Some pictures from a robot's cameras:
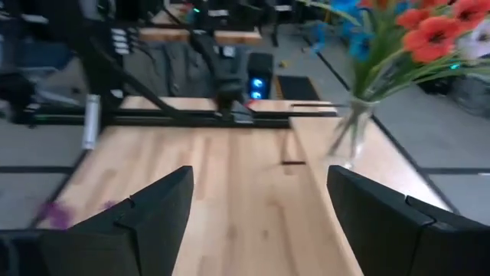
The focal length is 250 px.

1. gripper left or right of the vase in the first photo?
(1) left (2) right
(1)
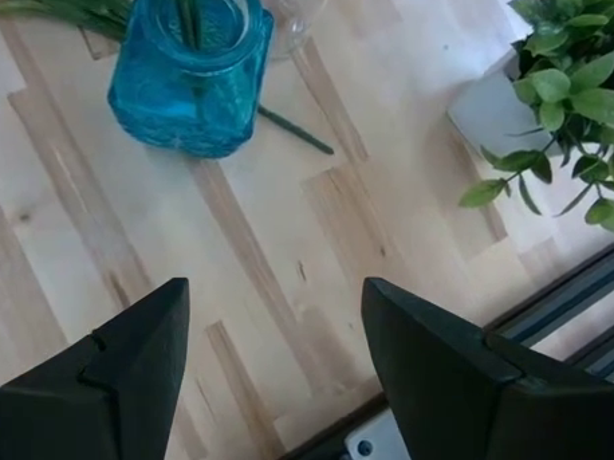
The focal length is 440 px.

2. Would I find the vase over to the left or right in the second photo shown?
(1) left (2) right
(1)
